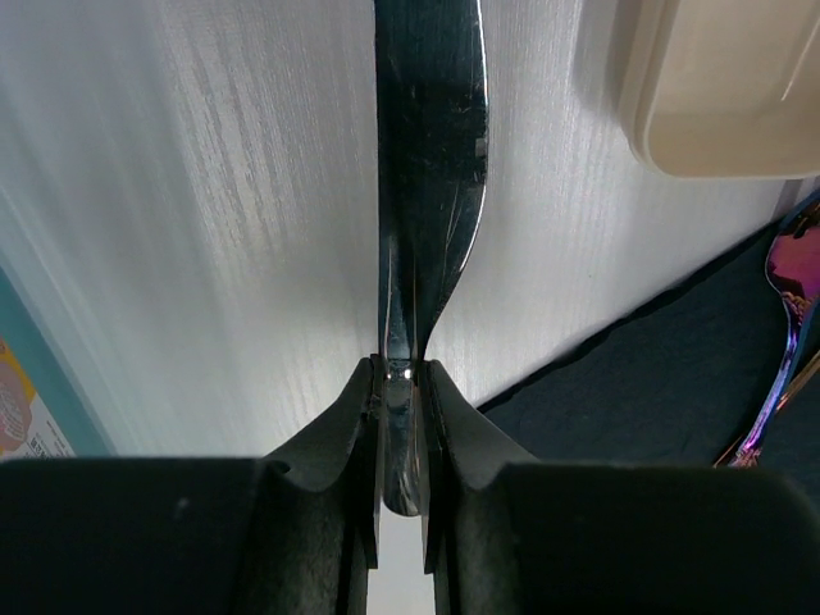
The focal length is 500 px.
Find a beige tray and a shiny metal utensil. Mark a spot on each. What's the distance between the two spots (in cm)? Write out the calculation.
Beige tray: at (721, 92), depth ≈ 11.4 cm
Shiny metal utensil: at (431, 89), depth ≈ 10.6 cm
Offset in the image plane ≈ 6.7 cm
Depth offset = 11.4 - 10.6 = 0.8 cm
Straight-line distance = sqrt(offset in the image plane^2 + depth offset^2) = sqrt(6.7^2 + 0.8^2) = 6.7 cm
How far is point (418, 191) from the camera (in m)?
0.118
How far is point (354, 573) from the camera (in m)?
0.071
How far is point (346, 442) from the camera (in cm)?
8.6
